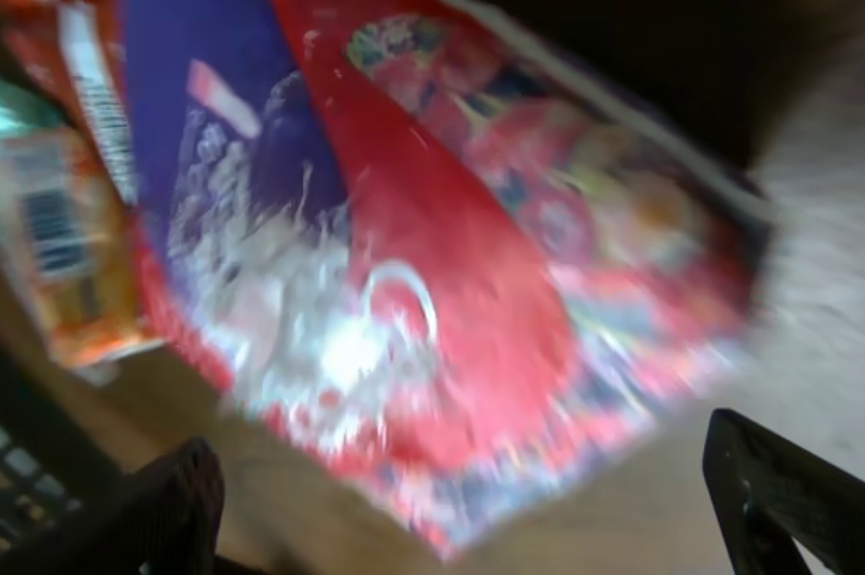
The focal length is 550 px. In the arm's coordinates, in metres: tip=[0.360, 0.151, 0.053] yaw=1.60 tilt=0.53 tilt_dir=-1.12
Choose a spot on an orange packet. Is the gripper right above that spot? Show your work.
Orange packet: at (63, 210)
Spot straight below the gripper: (566, 273)
Offset right in the picture ≈ -0.147 m
Offset up in the picture ≈ -0.001 m
Picture right, in the arm's axes = (cos(yaw), sin(yaw)) = (cos(1.60), sin(1.60)) = (-0.029, 1.000)
Picture up, in the arm's axes = (-sin(yaw), cos(yaw)) = (-1.000, -0.029)
Move = offset right * picture right + offset up * picture up = -0.147 * (-0.029, 1.000) + (-0.001) * (-1.000, -0.029) = (0.005, -0.147) m
Goal = tip + move = (0.360, 0.151) + (0.005, -0.147) = (0.365, 0.004) m
Length of the move = sqrt(0.005^2 + (-0.147)^2) = 0.147 m
Lined up (within 0.02 m)? 0.147 >= 0.02, so no
